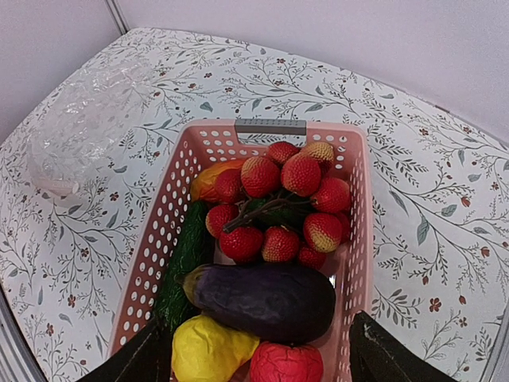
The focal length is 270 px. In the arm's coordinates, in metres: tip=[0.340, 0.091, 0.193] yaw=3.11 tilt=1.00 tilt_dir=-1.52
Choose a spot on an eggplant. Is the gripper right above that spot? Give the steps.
Eggplant: pixel (281, 302)
Going straight down, the gripper lands at: (277, 334)
Gap right in the picture ≈ 0.005 m
Gap up in the picture ≈ 0.025 m
Picture right, in the arm's axes = (cos(yaw), sin(yaw)) = (cos(3.11), sin(3.11)) = (-1.000, 0.032)
Picture up, in the arm's axes = (-sin(yaw), cos(yaw)) = (-0.032, -1.000)
Move = gap right × picture right + gap up × picture up = 0.005 × (-1.000, 0.032) + 0.025 × (-0.032, -1.000) = (-0.006, -0.025) m
Goal = tip + move = (0.340, 0.091) + (-0.006, -0.025) = (0.334, 0.066) m
Distance to move = √((-0.006)² + (-0.025)²) = 0.026 m
Lined up (within 0.02 m)? 0.026 ≥ 0.02, so no
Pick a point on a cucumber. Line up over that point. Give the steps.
Cucumber: pixel (193, 251)
Going straight down, the gripper lands at: (277, 334)
Gap right in the picture ≈ -0.085 m
Gap up in the picture ≈ 0.086 m
Picture right, in the arm's axes = (cos(yaw), sin(yaw)) = (cos(3.11), sin(3.11)) = (-1.000, 0.032)
Picture up, in the arm's axes = (-sin(yaw), cos(yaw)) = (-0.032, -1.000)
Move = gap right × picture right + gap up × picture up = -0.085 × (-1.000, 0.032) + 0.086 × (-0.032, -1.000) = (0.082, -0.089) m
Goal = tip + move = (0.340, 0.091) + (0.082, -0.089) = (0.422, 0.002) m
Distance to move = √(0.082² + (-0.089)²) = 0.121 m
Lined up to begin with (within 0.02 m)? 0.121 ≥ 0.02, so no
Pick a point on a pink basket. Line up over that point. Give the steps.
Pink basket: pixel (205, 142)
Going straight down, the gripper lands at: (277, 334)
Gap right in the picture ≈ -0.077 m
Gap up in the picture ≈ 0.213 m
Picture right, in the arm's axes = (cos(yaw), sin(yaw)) = (cos(3.11), sin(3.11)) = (-1.000, 0.032)
Picture up, in the arm's axes = (-sin(yaw), cos(yaw)) = (-0.032, -1.000)
Move = gap right × picture right + gap up × picture up = -0.077 × (-1.000, 0.032) + 0.213 × (-0.032, -1.000) = (0.070, -0.215) m
Goal = tip + move = (0.340, 0.091) + (0.070, -0.215) = (0.410, -0.124) m
Distance to move = √(0.070² + (-0.215)²) = 0.226 m
Lined up to begin with (within 0.02 m)? 0.226 ≥ 0.02, so no
